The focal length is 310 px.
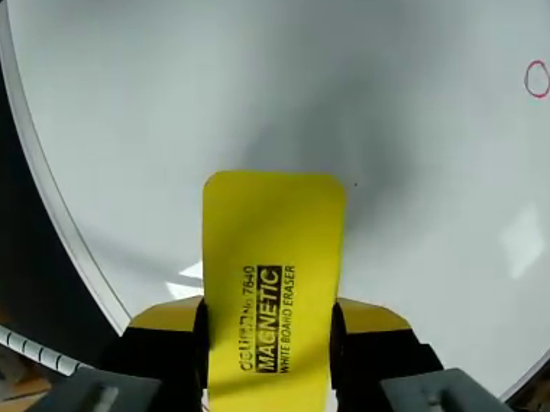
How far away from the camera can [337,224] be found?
0.314ft

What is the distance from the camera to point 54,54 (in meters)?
0.151

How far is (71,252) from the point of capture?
0.167 metres

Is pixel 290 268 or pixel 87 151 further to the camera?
pixel 87 151

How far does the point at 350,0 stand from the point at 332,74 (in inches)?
2.12

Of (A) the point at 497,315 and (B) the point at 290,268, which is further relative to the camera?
(A) the point at 497,315

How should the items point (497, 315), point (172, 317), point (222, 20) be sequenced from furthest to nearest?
point (497, 315), point (222, 20), point (172, 317)

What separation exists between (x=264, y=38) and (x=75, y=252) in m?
0.178

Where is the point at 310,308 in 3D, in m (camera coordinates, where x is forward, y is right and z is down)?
(0.095, 0.011, 0.033)

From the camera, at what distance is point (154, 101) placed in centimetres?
15.8

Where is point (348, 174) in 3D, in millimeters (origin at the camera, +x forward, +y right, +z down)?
(164, 40, -17)

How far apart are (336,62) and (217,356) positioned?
15.6 cm

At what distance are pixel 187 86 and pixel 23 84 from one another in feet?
0.443

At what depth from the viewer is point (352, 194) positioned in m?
0.166

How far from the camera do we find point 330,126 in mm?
161

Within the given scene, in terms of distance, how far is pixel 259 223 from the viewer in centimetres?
9.4

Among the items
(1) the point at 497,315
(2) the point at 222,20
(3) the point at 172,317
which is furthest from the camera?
(1) the point at 497,315

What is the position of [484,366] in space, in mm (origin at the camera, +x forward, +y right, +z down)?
(185, 173, 141)

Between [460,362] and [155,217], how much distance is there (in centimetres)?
24.2

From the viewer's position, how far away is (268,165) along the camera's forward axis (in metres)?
0.163

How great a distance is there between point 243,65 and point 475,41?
0.162 m

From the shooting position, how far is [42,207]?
0.163 meters
